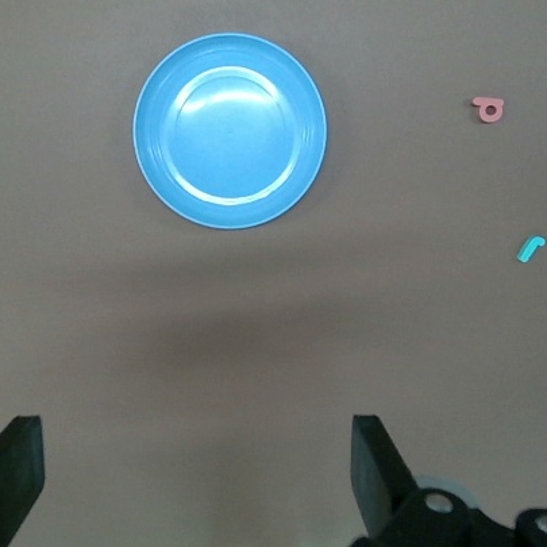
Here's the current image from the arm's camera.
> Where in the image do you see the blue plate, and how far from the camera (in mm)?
(x=230, y=130), 552 mm
